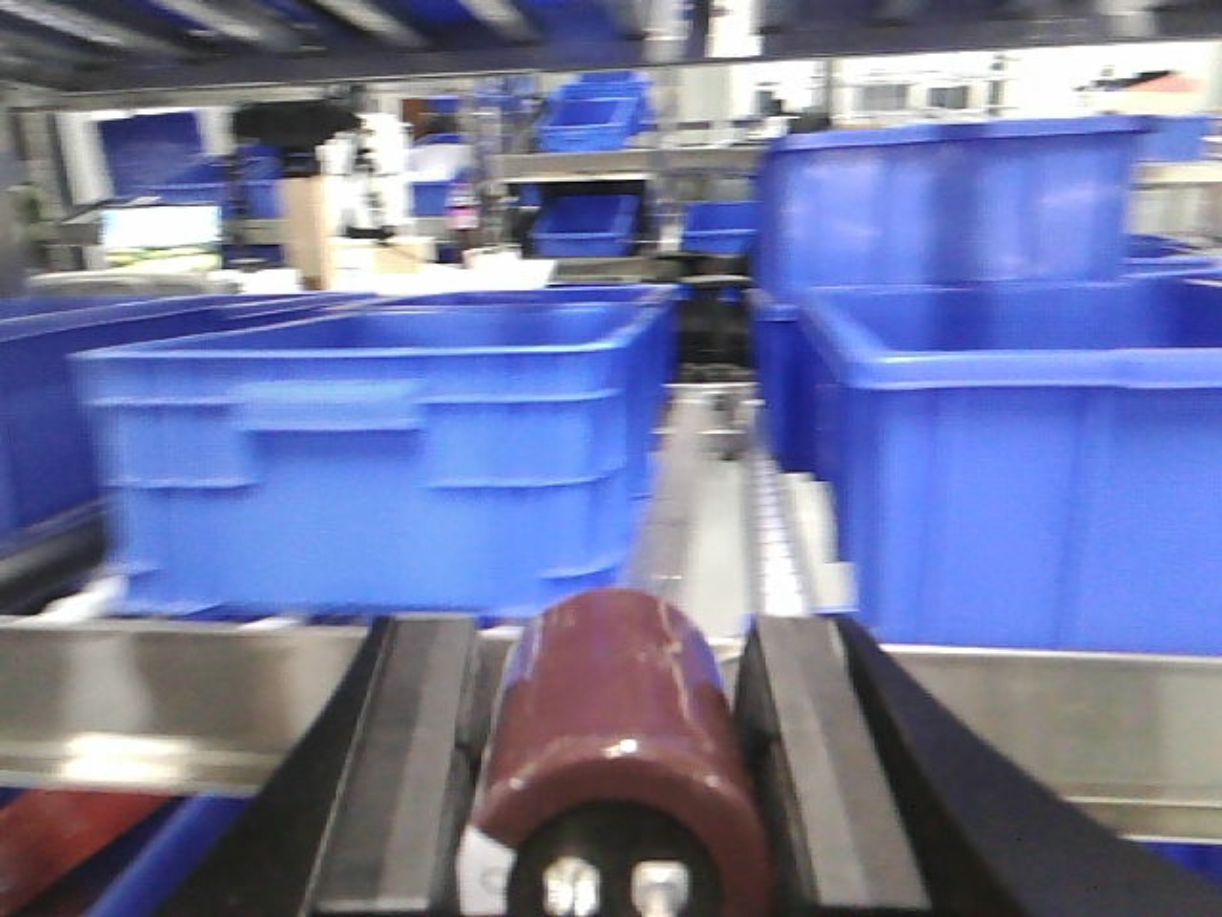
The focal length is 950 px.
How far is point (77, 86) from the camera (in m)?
1.174
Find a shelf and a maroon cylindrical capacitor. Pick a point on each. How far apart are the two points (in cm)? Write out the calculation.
Shelf: at (172, 700), depth ≈ 53.7 cm
Maroon cylindrical capacitor: at (613, 757), depth ≈ 9.0 cm
Difference across the image ≈ 27.3 cm
Depth difference = 53.7 - 9.0 = 44.7 cm
Straight-line distance = sqrt(difference across the image^2 + depth difference^2) = sqrt(27.3^2 + 44.7^2) = 52.4 cm
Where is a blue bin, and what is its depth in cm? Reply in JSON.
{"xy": [382, 459], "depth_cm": 53.1}
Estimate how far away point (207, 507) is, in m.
0.556
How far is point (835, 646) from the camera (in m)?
0.112
